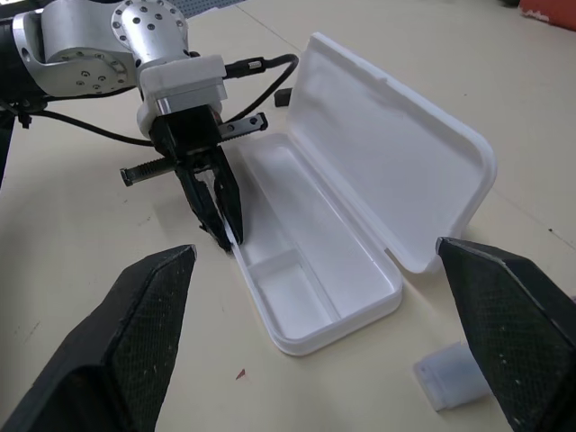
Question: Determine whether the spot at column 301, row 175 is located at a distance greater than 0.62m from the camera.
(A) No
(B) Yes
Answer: A

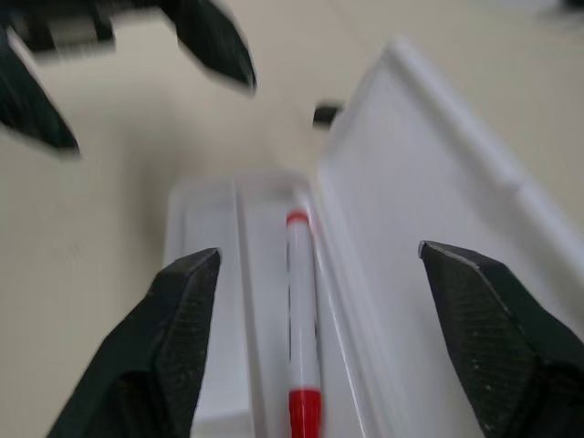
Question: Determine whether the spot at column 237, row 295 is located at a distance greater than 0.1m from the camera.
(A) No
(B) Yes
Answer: B

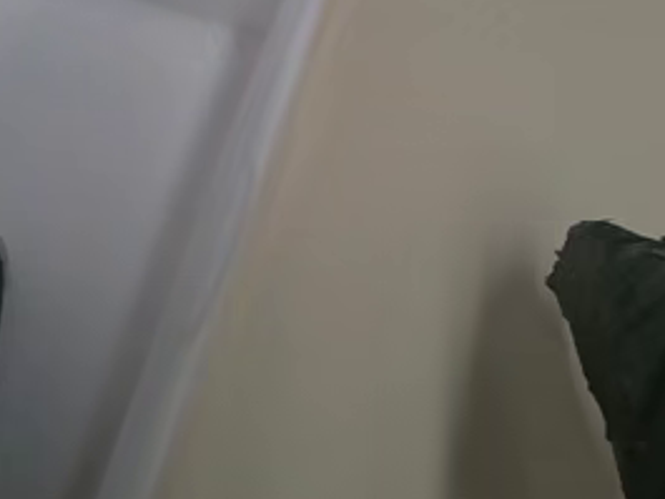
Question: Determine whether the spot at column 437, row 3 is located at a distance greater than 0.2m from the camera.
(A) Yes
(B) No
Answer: B

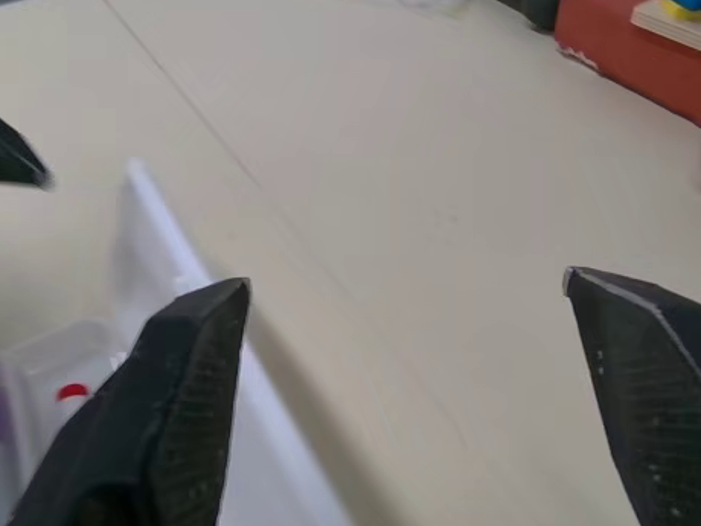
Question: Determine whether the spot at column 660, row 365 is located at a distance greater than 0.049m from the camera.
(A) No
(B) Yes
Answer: B

